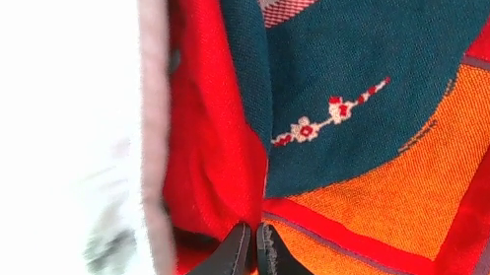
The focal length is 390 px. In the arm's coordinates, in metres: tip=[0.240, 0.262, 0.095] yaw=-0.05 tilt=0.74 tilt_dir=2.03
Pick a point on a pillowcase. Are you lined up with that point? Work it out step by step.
Pillowcase: pixel (386, 148)
Where the gripper would land if lowered straight down: (308, 189)
Error right in the picture ≈ 0.039 m
Error up in the picture ≈ 0.026 m
Picture right, in the arm's axes = (cos(yaw), sin(yaw)) = (cos(-0.05), sin(-0.05)) = (0.999, -0.050)
Picture up, in the arm's axes = (-sin(yaw), cos(yaw)) = (0.050, 0.999)
Move = error right * picture right + error up * picture up = 0.039 * (0.999, -0.050) + 0.026 * (0.050, 0.999) = (0.040, 0.024) m
New position = tip + move = (0.240, 0.262) + (0.040, 0.024) = (0.280, 0.286) m
Length of the move = sqrt(0.040^2 + 0.024^2) = 0.047 m
Lined up (within 0.02 m)? 0.047 >= 0.02, so no
